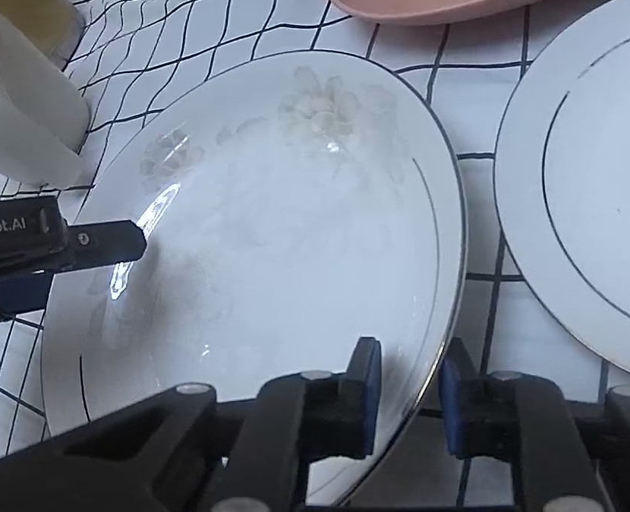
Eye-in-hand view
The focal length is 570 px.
- is the camera less than 38 cm away from the surface at x=322, y=38
= yes
- is the camera less than 10 cm away from the surface at x=99, y=267
= no
- is the camera less than 10 cm away from the surface at x=622, y=71
= no
- is the camera less than 11 cm away from the surface at x=485, y=17
= no
- is the camera less than 50 cm away from the surface at x=373, y=160
= yes
- is the camera less than 58 cm away from the surface at x=414, y=57
= yes
- Say whether the surface at x=297, y=203 is located less than 10 cm from the camera that shot this.
= no
